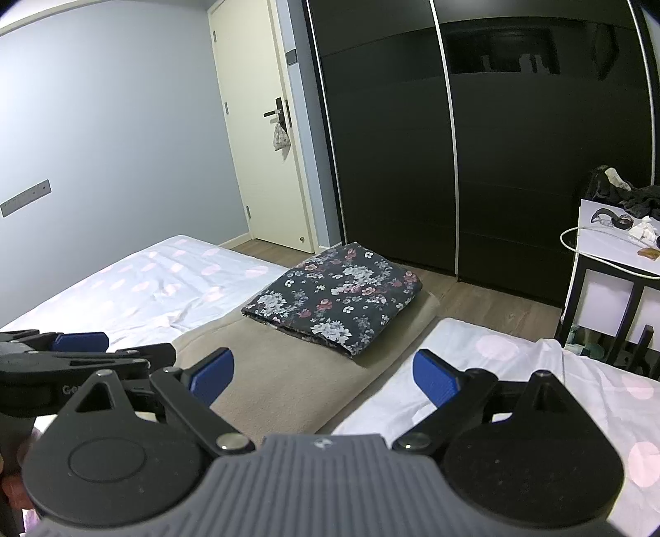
What's the distance to the beige blanket @ (285, 388) from the camera position? Roughly is fine.

Depth: 40cm.

What is the depth value of pixel (252, 243)? Roughly is fine.

The camera is 261cm from pixel (252, 243).

Given the dark floral garment @ (336, 298) and pixel (317, 80), return the one closer to the camera.

The dark floral garment @ (336, 298) is the nearer one.

How far apart, point to point, are the beige blanket @ (285, 388) and pixel (484, 122)? Roughly is fine.

Estimated: 133cm.

Work out which of pixel (410, 150) and pixel (540, 193) is closer to the camera.

Pixel (540, 193), I think.

Pixel (470, 226) and pixel (60, 314): which of them is farther from the lens?

That's pixel (470, 226).

Give me the depth of pixel (484, 122). Roughly is fine.

About 111cm.

